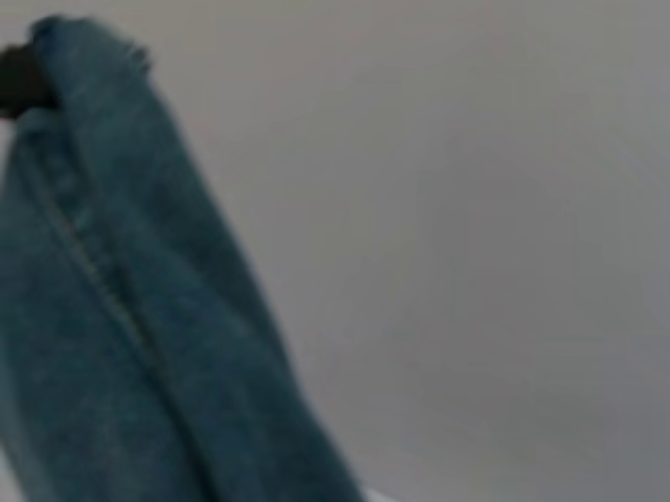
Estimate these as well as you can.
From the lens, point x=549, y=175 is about 13 inches away.
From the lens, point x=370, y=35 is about 14 inches away.
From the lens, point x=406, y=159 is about 14 inches away.
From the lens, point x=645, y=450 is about 13 inches away.
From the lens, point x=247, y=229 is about 18 inches away.
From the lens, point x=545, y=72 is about 12 inches away.
